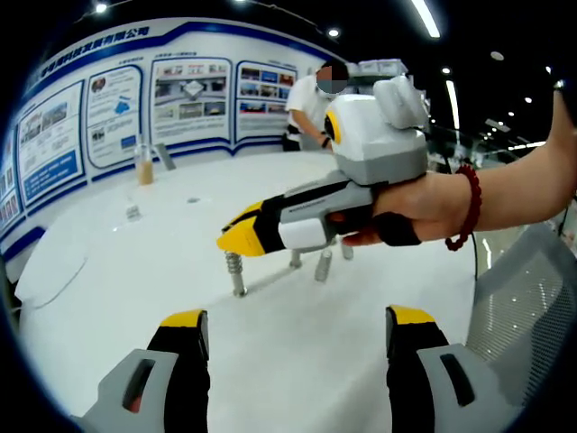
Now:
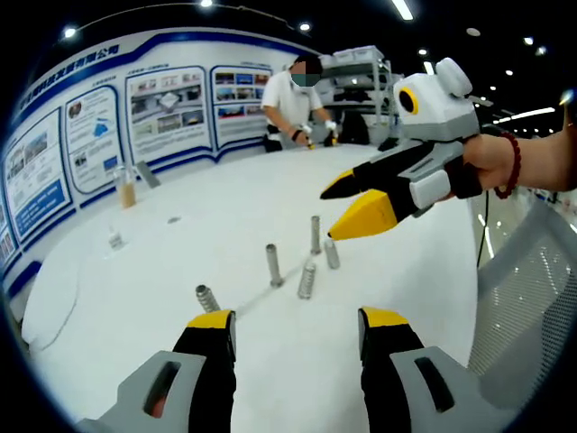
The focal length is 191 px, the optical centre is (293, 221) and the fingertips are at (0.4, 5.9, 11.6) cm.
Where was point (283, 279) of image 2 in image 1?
[301, 261]
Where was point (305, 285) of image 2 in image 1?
[322, 270]
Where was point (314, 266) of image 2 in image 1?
[330, 254]
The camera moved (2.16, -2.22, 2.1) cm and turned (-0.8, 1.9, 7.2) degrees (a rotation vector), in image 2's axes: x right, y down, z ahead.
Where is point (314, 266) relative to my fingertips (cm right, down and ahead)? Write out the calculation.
Same point in image 1: (330, 254)
Lens distortion: small
With the camera's turn undone = (330, 254) rotated by (0.8, -1.9, -7.2) degrees = (327, 247)
Shift in y = 247 − 266 = -19 px
Pixels from centre = 247 − 221 = 26 px
Depth = (focal length × move down − pixels from centre × move ahead) / shift = (191 × (-2.22) − 26 × 2.1) / (-19) = (-424.02 − 54.6) / (-19) = -478.62 / (-19) = 25.2 cm
Right of the camera ≈ 2.8 cm
Down from the camera ≈ 6.1 cm
From the fingertips = (right, down, depth) − fingertips = (2.8, 6.1, 25.2) − (0.4, 5.9, 11.6) = (2.4, 0.2, 13.6) cm
Would closing now pinch that exact spot? no
